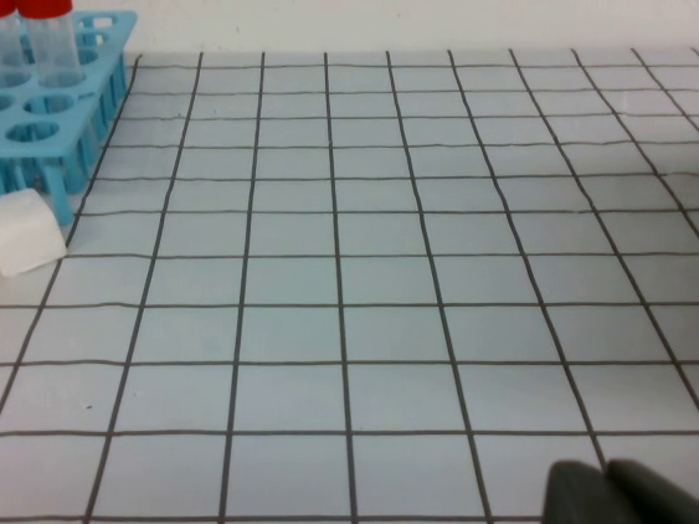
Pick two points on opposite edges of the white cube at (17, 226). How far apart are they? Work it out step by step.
Physical size ≈ 3.7 cm
Opposite edges: (5, 195), (33, 268)
Size in the image = √((33 - 5)² + (268 - 195)²) = 78 px
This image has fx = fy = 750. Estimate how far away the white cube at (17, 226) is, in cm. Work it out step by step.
Distance = focal length · physical size / size in the image = 750 · 3.7 / 78 = 35.6 cm
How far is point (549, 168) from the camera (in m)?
0.45
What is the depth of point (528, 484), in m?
0.28
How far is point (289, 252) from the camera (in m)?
0.39
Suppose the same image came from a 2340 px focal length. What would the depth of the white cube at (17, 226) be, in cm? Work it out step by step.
Distance = focal length · physical size / size in the image = 2340 · 3.7 / 78 = 111.0 cm
